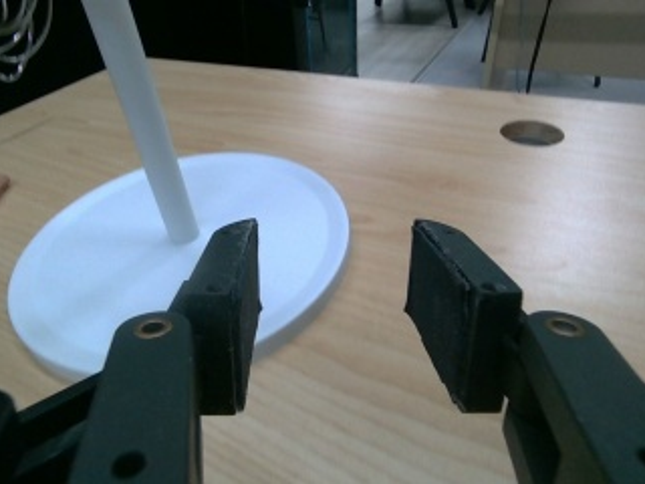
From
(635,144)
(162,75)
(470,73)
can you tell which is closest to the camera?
(635,144)

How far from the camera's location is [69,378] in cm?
20.8

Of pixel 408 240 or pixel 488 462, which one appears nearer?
pixel 488 462

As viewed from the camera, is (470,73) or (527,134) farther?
(470,73)

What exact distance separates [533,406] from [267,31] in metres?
1.529

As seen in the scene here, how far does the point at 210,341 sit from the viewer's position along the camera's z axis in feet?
0.244

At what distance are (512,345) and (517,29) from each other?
58.96 inches

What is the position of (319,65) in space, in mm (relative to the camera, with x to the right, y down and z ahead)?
(-14, -700, 1736)

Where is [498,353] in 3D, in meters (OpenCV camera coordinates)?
(0.031, 0.020, 0.078)

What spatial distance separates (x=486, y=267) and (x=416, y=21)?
340.7 centimetres

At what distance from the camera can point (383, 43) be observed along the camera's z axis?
8.952 ft

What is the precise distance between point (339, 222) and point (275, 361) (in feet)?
0.328

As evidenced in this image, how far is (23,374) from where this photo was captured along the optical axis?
21.5cm

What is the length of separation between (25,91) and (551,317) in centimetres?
136.6

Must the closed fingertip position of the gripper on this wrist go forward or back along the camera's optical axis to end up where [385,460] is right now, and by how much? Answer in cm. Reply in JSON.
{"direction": "forward", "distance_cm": 6.1}

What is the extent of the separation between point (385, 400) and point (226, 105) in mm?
367

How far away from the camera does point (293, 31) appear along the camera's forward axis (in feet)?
4.608

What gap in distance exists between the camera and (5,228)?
1.031ft

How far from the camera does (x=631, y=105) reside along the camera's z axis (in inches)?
15.62

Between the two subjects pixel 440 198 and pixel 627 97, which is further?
pixel 627 97

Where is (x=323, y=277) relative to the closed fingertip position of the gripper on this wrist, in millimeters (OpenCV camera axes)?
(-5, 13, 126)

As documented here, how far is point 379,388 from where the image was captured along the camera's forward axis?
198 mm

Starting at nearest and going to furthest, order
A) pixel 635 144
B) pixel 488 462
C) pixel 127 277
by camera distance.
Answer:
pixel 488 462 → pixel 127 277 → pixel 635 144

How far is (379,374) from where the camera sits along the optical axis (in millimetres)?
204

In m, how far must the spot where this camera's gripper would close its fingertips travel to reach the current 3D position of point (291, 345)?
0.118

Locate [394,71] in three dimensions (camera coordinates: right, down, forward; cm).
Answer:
(38.0, -91.1, 234.9)

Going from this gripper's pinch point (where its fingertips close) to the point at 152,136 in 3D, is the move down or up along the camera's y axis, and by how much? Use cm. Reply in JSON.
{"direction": "up", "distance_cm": 6.2}
